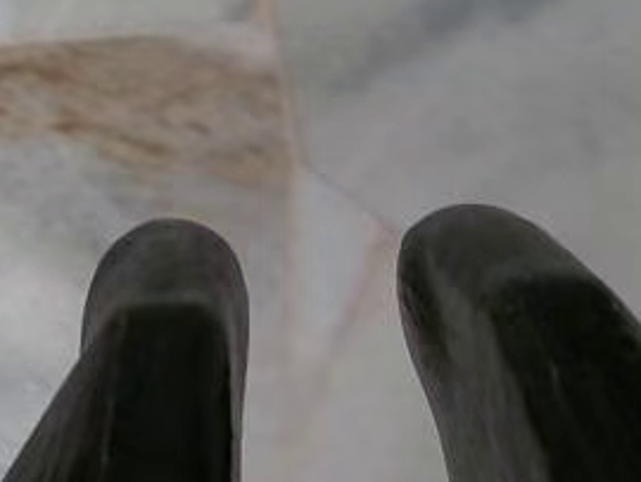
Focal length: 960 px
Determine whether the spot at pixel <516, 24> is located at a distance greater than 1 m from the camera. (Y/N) N
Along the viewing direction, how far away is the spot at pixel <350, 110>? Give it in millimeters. About 719 mm from the camera.
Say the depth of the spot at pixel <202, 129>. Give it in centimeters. I'd say 72.6 cm.
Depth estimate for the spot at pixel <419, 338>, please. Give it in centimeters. Somewhere near 11.0 cm.
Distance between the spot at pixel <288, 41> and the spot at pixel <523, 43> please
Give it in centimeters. Close to 17.3 cm.
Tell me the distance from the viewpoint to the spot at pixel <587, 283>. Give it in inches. Roughly 3.7 in.
